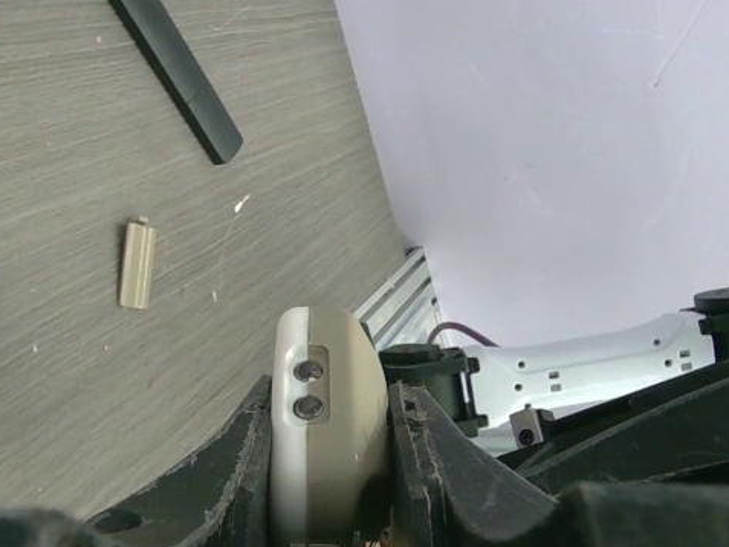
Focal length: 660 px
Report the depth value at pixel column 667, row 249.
75.1 centimetres

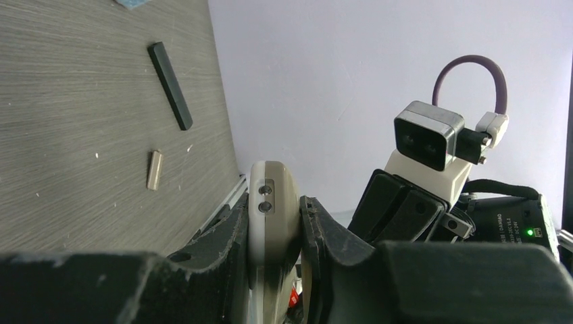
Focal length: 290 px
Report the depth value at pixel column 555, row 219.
87.3 centimetres

